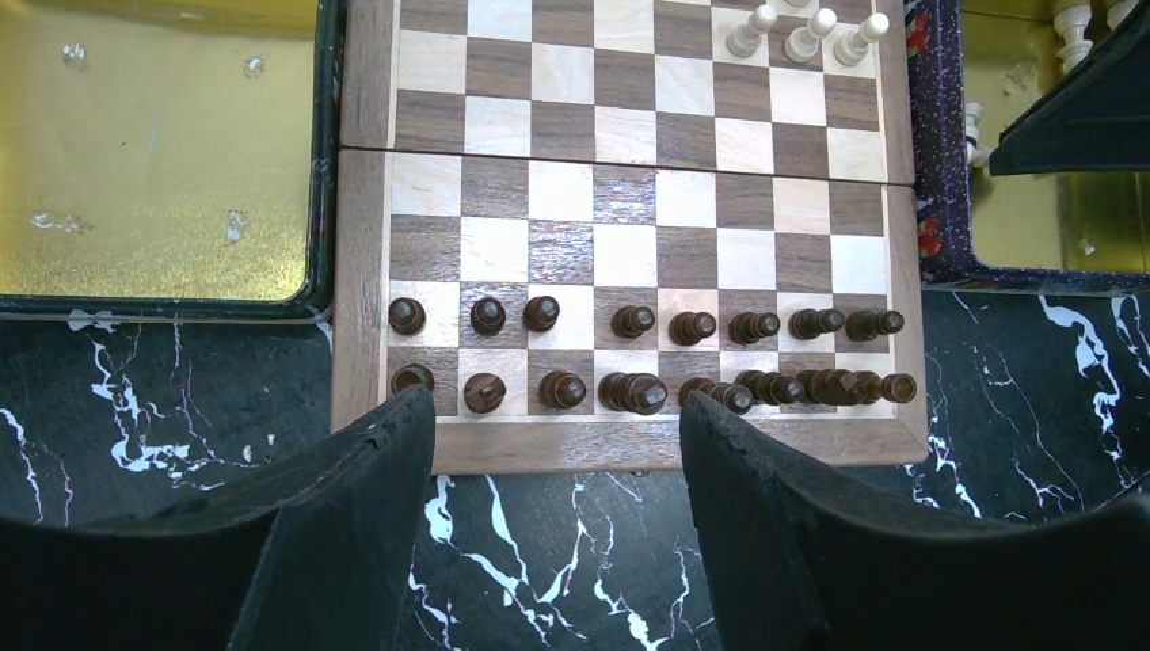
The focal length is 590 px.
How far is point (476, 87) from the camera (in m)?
0.272
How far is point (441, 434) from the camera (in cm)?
25.5
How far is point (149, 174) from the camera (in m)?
0.265
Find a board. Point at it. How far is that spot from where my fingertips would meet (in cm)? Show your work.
Where the fingertips would meet: pixel (554, 401), depth: about 14.9 cm
Board: pixel (529, 213), depth: about 27.0 cm
Forward = object depth - fingertip depth = 27.0 - 14.9 = 12.1 cm
Right of the fingertips: about -1.4 cm
Down from the fingertips: about -7.2 cm
Straight-line distance = sqrt(forward^2 + right^2 + down^2) = sqrt(12.1^2 + (-1.4)^2 + (-7.2)^2) = 14.1 cm
